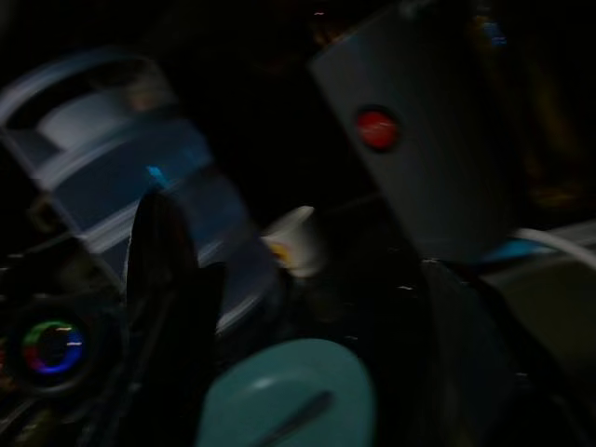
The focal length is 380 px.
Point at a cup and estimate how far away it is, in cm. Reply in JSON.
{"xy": [294, 239], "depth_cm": 53.1}
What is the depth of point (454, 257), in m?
0.381
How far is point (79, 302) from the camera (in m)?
0.550
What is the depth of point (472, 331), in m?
0.079
